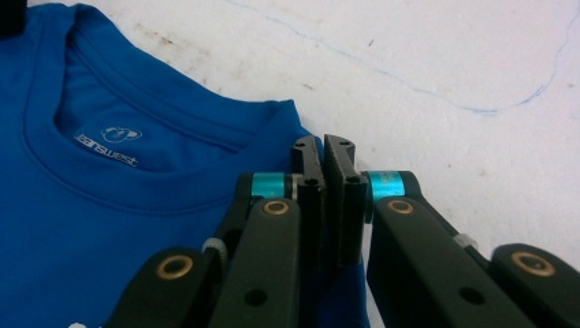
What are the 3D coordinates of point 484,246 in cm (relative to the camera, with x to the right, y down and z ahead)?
(6.8, 2.9, 10.3)

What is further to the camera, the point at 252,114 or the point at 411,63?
the point at 411,63

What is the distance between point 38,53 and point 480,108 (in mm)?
203

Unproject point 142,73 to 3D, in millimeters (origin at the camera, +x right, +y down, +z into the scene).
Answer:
(-67, -41, 135)

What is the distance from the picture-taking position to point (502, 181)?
4.42 inches

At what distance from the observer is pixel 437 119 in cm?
12.4

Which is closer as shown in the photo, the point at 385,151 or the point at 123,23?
the point at 385,151

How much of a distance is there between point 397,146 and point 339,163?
47 mm

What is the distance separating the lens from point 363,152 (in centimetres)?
12.0

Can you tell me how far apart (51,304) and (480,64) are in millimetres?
195

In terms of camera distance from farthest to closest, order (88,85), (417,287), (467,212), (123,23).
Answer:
(123,23) > (88,85) > (467,212) > (417,287)

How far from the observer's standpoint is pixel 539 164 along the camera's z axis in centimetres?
11.4

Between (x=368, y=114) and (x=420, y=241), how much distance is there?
3.04 inches

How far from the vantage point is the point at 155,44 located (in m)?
0.149

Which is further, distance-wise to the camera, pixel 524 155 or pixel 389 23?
pixel 389 23

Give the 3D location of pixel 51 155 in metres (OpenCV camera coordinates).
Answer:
(-0.095, -0.003, 0.118)

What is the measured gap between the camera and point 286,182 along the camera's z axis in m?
0.084

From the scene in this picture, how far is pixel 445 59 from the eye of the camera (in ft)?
0.447

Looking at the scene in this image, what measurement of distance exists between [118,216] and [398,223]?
9.2cm

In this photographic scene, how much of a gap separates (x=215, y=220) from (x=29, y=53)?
13.6 centimetres

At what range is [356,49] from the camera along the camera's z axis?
141mm

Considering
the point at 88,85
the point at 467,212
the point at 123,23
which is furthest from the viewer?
the point at 123,23

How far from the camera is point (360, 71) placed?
136 millimetres
